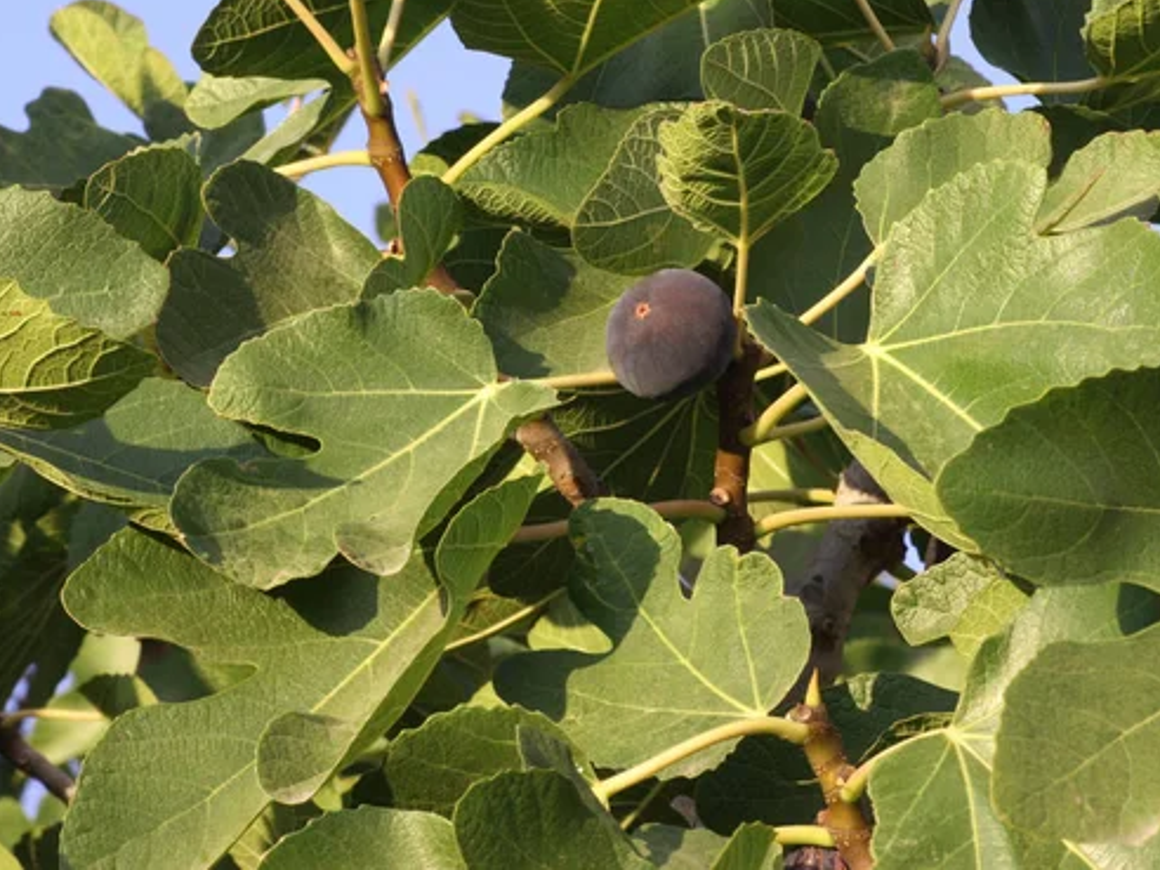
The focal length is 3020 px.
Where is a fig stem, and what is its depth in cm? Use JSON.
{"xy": [658, 510], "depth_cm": 105.9}
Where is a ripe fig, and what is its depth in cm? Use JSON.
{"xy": [670, 335], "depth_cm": 101.8}
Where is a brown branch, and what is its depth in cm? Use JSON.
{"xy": [847, 569], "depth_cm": 124.3}
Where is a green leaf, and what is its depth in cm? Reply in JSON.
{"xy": [984, 321], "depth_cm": 100.3}
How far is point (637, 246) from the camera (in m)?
1.073
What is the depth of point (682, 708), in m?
1.004
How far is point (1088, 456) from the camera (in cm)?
89.5
